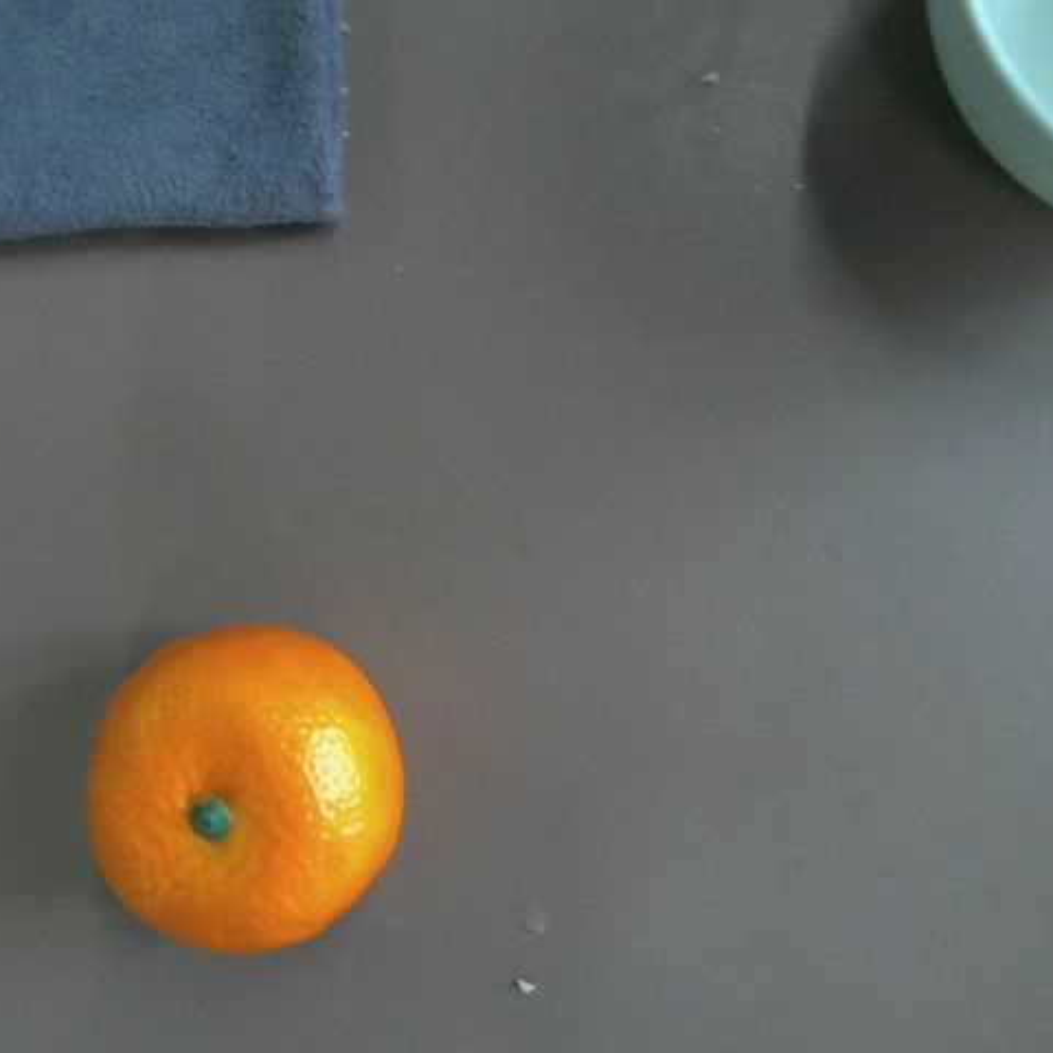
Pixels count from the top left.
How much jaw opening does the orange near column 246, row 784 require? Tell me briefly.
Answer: It measures about 70 mm.
